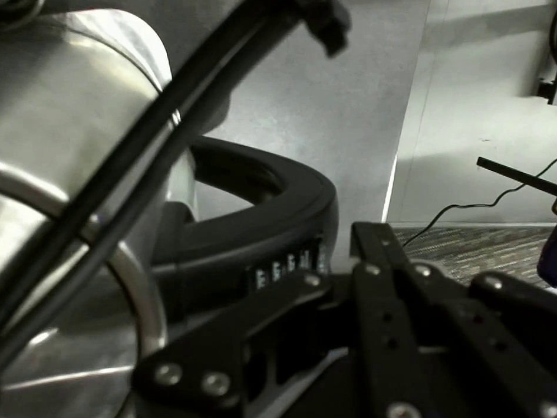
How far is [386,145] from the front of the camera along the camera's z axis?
0.395 meters

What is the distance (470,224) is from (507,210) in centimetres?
17.3

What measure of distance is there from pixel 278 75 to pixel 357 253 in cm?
23.5

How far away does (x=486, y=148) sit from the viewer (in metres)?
1.540

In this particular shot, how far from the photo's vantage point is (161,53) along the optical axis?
314 millimetres

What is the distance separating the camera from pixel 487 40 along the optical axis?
137.9 cm

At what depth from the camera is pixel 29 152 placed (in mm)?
115

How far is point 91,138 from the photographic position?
0.143 m

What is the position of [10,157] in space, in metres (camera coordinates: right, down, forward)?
(-0.065, -0.013, 0.109)

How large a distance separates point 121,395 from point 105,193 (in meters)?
0.054

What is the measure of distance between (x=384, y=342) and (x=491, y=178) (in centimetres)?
170.8

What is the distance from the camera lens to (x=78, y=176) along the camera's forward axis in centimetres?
12.0

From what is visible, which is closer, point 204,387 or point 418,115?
point 204,387

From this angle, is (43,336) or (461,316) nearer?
(461,316)

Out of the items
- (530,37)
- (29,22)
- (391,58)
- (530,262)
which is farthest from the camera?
(530,262)

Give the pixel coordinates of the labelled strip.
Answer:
(290, 265)

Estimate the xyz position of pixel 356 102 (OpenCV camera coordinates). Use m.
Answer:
(0.068, -0.092, 0.372)

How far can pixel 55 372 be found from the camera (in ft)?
0.406

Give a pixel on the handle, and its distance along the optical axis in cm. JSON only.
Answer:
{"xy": [305, 200], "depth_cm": 18.6}
